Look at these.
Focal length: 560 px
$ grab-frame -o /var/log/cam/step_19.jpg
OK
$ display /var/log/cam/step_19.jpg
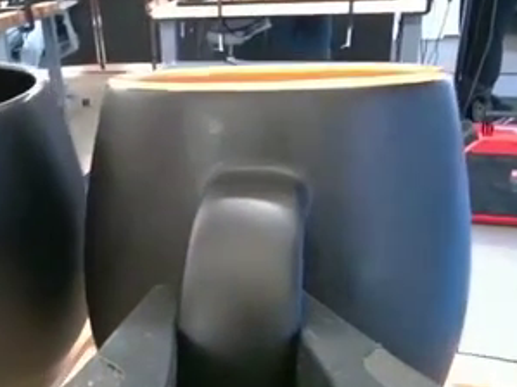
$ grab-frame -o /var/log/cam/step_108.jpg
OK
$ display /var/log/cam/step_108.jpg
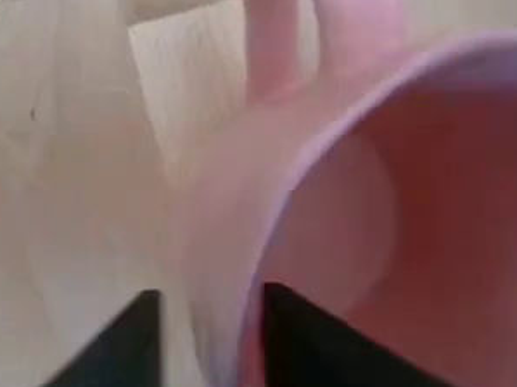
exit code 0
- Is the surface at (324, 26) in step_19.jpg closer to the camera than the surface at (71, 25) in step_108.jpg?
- no
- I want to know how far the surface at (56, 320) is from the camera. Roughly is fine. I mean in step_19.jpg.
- 162 mm
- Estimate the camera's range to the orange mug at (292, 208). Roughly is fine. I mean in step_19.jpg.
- 94 mm
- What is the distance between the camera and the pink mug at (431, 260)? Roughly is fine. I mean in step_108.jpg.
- 167 mm
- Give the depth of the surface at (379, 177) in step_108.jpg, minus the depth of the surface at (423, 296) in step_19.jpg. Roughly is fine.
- 58 mm
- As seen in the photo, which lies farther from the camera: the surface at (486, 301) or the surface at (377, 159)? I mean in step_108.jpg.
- the surface at (377, 159)
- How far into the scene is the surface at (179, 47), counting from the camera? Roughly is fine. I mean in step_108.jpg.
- 159 mm
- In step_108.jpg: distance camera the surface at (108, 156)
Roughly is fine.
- 156 mm
